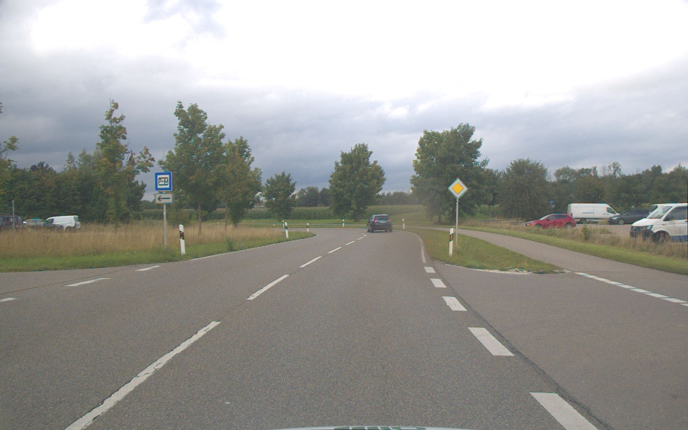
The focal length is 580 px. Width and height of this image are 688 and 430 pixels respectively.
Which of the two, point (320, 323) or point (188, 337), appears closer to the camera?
point (188, 337)

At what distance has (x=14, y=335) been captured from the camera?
6786mm

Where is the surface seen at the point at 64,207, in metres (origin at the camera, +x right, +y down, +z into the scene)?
(-35.00, -0.49, 70.99)

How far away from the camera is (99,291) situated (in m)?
10.5

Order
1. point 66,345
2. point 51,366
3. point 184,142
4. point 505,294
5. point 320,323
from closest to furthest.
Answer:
point 51,366, point 66,345, point 320,323, point 505,294, point 184,142

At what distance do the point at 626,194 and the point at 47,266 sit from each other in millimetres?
60700

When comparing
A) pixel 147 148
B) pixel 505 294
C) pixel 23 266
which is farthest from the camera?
pixel 147 148

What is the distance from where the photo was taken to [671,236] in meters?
23.1

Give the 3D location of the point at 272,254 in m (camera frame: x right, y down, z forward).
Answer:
(-2.69, 1.43, 20.32)

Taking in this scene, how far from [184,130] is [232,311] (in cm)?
2740

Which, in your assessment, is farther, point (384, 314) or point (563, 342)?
point (384, 314)

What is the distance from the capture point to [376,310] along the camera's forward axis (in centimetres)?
905

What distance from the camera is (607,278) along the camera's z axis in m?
14.0

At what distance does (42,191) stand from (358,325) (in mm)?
71946

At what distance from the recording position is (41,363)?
5.58 meters

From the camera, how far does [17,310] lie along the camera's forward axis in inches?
327

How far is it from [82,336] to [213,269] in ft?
26.2

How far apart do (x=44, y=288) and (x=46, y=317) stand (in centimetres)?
323

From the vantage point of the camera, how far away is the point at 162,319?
25.8 feet

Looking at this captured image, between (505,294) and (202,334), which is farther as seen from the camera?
(505,294)

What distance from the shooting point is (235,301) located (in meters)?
9.48

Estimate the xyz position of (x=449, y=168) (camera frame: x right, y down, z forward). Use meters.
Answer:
(11.06, -4.60, 64.30)

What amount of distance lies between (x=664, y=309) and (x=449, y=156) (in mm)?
56595
